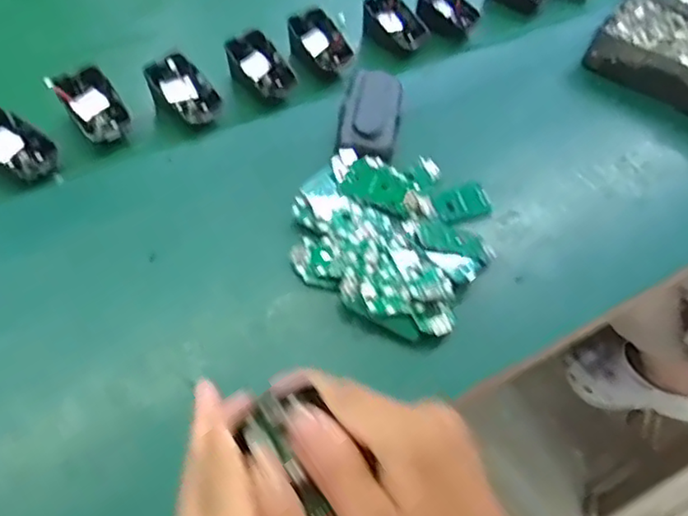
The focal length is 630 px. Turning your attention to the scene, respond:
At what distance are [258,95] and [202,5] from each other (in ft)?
1.38

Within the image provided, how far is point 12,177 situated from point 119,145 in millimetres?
89

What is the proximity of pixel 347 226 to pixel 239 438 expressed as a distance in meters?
0.24

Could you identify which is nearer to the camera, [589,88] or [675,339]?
[589,88]

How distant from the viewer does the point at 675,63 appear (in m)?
0.62

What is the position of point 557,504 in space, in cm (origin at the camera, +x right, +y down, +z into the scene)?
(36.3, 41.9, 111.7)

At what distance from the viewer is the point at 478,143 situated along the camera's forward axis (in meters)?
0.55

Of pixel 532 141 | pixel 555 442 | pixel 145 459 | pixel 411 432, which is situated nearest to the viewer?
pixel 411 432

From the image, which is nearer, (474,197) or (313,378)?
(313,378)

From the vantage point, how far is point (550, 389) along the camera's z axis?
1196mm

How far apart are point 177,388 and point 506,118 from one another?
1.210 feet

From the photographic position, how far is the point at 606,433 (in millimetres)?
1102

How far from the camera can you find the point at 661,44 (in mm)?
672

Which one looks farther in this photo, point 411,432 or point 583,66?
point 583,66

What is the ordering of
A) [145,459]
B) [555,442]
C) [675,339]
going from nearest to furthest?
1. [145,459]
2. [675,339]
3. [555,442]

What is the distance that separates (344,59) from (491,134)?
165 millimetres

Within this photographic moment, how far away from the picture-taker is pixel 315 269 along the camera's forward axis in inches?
18.33

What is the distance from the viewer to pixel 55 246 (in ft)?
1.68

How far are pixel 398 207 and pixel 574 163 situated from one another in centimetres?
18.0

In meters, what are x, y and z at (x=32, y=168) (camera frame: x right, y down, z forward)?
(-0.253, -0.073, 0.496)

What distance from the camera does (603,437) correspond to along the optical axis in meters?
1.11

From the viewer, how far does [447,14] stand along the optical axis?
0.69 metres

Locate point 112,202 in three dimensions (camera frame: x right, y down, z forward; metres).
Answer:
(-0.198, -0.047, 0.526)
